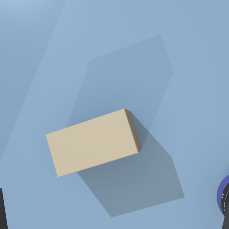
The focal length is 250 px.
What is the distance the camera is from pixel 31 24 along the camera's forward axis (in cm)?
24.2

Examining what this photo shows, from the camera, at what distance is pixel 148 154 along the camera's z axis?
21.6 centimetres

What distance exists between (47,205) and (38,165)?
37 mm

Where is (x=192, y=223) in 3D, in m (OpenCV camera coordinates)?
(0.065, 0.091, 0.207)

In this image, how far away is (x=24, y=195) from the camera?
0.235 m

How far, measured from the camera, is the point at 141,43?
222mm

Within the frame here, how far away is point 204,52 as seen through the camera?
0.694ft

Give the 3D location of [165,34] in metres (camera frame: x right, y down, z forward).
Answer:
(0.045, -0.070, 0.218)

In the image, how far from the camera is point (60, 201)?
0.228 m

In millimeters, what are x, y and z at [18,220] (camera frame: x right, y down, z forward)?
(-89, 98, 235)

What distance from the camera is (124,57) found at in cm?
22.4

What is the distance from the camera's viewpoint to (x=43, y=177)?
232 millimetres

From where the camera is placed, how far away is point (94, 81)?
22.8 cm
